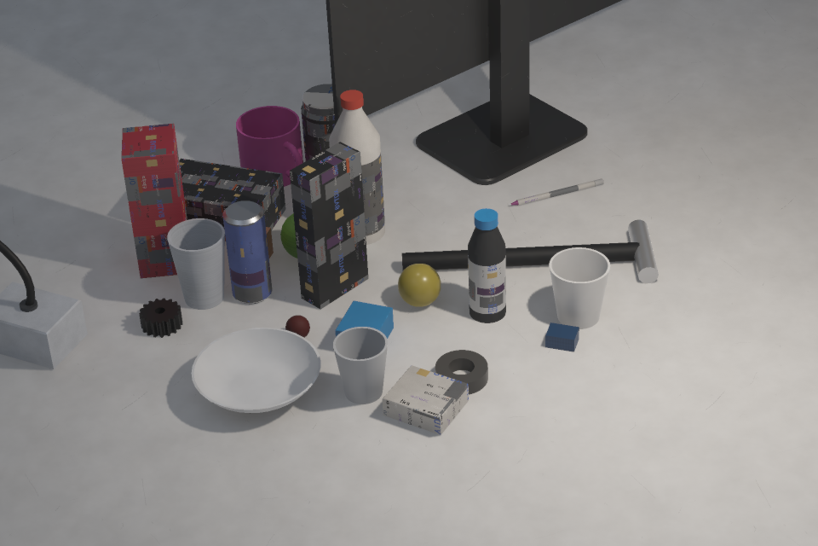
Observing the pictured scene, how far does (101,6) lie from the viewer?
303.4 cm

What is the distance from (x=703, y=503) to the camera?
199.9 centimetres

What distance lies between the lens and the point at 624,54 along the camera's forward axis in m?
2.831

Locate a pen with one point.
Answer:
(557, 192)

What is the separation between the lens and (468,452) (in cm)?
208.4

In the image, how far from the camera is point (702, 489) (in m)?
2.018

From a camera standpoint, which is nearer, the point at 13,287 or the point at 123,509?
the point at 123,509

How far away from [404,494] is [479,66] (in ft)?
3.232

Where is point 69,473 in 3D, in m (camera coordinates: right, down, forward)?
(-0.400, 0.236, 2.081)

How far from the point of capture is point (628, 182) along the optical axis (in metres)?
2.533

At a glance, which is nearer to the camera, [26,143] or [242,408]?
[242,408]

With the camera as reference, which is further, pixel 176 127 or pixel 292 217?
pixel 176 127

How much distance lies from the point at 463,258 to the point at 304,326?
249mm

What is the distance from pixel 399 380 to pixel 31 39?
113.2cm

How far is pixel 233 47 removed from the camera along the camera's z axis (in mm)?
2899

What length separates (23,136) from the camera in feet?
8.851

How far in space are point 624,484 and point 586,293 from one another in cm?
28.9

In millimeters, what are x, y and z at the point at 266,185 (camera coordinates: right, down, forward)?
(-198, -121, 2450)
